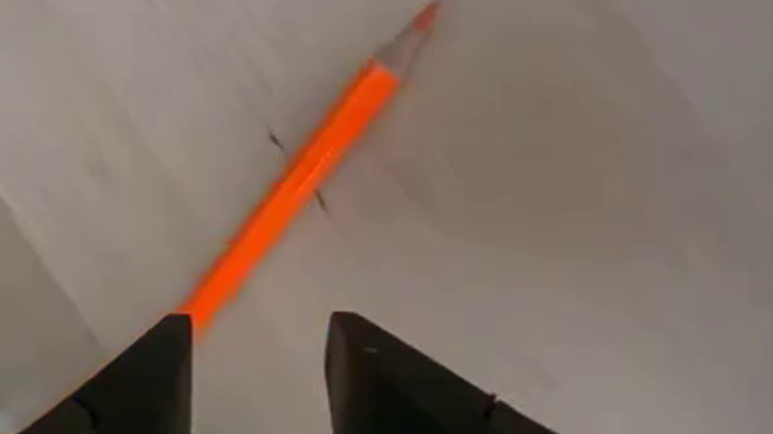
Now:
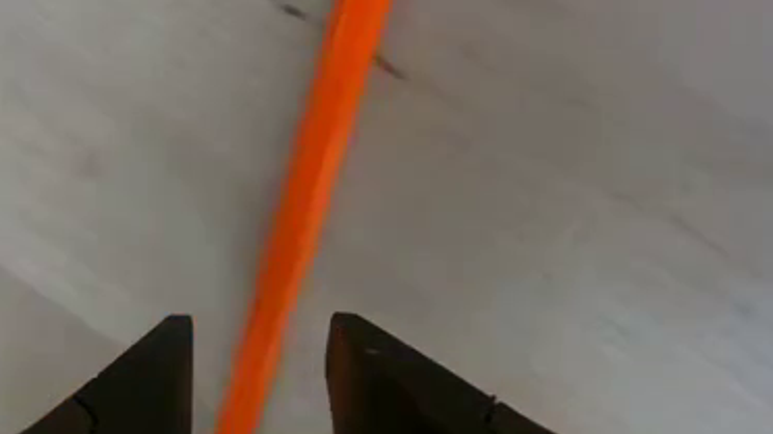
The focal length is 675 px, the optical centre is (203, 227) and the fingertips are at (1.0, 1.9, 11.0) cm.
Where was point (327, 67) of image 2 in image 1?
[284, 182]
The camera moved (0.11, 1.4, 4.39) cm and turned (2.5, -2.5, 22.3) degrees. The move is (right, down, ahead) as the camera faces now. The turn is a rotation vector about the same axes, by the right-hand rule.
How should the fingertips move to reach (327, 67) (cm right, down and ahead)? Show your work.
Same point in image 1: (284, 182)
Lens distortion: small
Corrected for the turn = (284, 182) rotated by (-2.5, 2.5, -22.3) degrees = (295, 178)
Shift in y = 178 - 67 = 111 px
Pixels from centre = 178 - 227 = -49 px
Depth = (focal length * move down - pixels from centre * move ahead) / shift = (675 * 1.4 - (-49) * 4.39) / 111 = (945 - (-215.11)) / 111 = 1160.11 / 111 = 10.5 cm
Right of the camera = (x - centre x) * depth / focal length = (327 - 203) * 10.5 / 675 = 1.9 cm
Down from the camera = (y - centre y) * depth / focal length = (67 - 227) * 10.5 / 675 = -2.5 cm
Offset = (right, down, depth) - fingertips = (1.9, -2.5, 10.5) - (1.0, 1.9, 11.0) = (0.9, -4.4, -0.5) cm
If I closed now, would that point be between the fingertips? no
